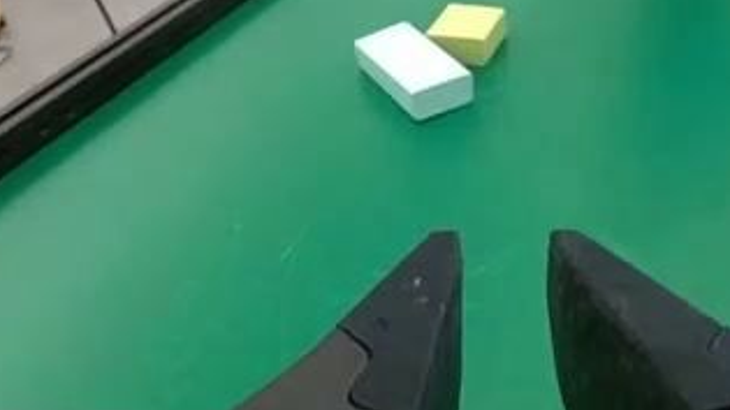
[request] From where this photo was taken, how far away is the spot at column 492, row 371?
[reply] Depth: 22.0 cm.
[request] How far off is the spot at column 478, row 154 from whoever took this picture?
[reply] 29.5 cm or so.
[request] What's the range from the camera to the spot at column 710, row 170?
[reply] Close to 26.3 cm.
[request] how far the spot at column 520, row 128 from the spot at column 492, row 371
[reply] 11.8 cm or so.
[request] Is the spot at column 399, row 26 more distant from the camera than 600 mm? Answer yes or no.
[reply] no
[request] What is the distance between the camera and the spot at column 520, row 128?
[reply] 30.3 cm, roughly.
